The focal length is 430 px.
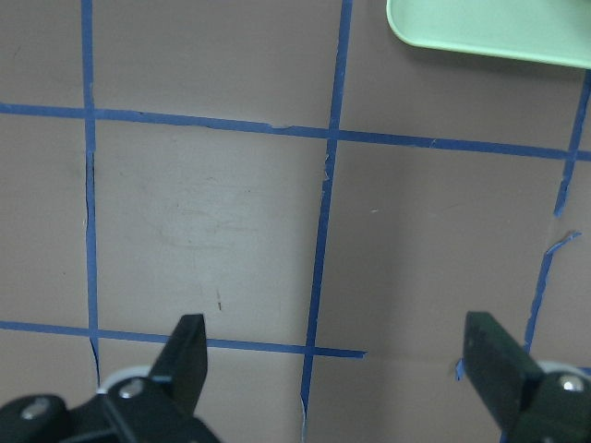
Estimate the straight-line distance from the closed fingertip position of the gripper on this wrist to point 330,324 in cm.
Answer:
32.2

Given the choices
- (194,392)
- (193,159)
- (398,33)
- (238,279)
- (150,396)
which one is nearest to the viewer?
(150,396)

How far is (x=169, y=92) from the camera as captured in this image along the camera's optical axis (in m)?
0.415

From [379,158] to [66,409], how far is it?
0.372 m

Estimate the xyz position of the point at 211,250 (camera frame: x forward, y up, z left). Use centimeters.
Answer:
(45.2, -3.2, 9.6)

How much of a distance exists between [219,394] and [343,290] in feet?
0.620

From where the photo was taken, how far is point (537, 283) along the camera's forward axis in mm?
461

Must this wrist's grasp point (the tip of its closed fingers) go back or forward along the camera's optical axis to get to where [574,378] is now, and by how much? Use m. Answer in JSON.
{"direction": "back", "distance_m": 0.060}

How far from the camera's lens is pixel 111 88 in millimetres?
415

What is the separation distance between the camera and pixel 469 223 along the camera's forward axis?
44.6cm

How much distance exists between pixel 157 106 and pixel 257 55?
0.108 metres

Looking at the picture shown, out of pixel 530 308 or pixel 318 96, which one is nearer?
pixel 318 96

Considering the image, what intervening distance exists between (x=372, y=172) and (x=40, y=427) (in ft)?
1.242

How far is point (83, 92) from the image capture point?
0.416 meters

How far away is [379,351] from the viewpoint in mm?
480

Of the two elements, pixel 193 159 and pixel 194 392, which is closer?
pixel 194 392

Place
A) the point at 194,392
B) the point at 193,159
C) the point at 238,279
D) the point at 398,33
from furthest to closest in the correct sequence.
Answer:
1. the point at 238,279
2. the point at 193,159
3. the point at 398,33
4. the point at 194,392

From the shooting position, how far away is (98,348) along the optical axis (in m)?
0.479

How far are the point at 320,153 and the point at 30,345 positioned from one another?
385 millimetres

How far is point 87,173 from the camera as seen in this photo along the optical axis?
1.423 ft

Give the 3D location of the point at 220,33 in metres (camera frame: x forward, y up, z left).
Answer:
(0.404, 0.174, 0.078)

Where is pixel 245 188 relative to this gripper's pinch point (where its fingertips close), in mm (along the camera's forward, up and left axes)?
(277, 70, 70)

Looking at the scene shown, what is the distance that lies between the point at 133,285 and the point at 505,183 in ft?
1.317

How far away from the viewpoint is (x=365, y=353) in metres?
0.480

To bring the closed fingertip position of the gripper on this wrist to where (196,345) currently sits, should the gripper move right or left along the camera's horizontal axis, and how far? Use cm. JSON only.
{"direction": "left", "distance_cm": 4.4}

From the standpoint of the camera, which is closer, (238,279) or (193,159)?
(193,159)

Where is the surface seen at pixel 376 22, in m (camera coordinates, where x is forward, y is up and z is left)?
(0.401, 0.184, -0.068)
